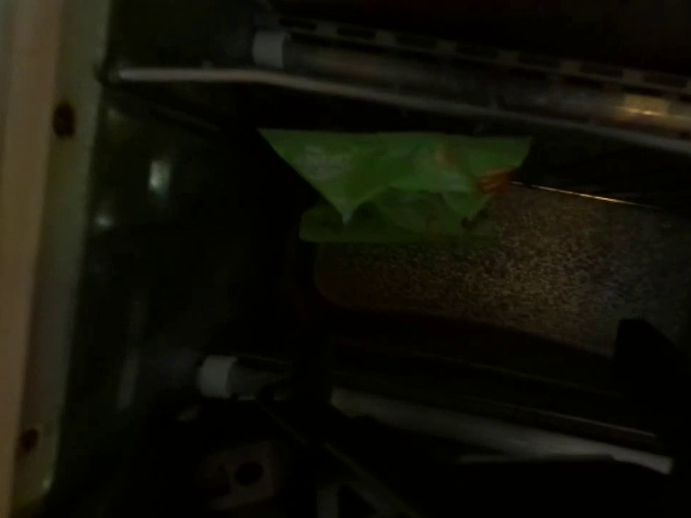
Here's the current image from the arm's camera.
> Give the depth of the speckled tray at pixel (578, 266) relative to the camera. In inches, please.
Depth: 11.8in.
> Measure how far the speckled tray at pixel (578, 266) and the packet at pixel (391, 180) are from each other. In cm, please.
Looks like 19.7cm.
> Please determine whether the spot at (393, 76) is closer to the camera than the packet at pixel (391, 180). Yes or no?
no
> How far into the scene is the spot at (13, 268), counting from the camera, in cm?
About 10.0cm from the camera.
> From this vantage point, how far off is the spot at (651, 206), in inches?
Close to 11.4in.
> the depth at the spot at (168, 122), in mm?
Close to 140mm.
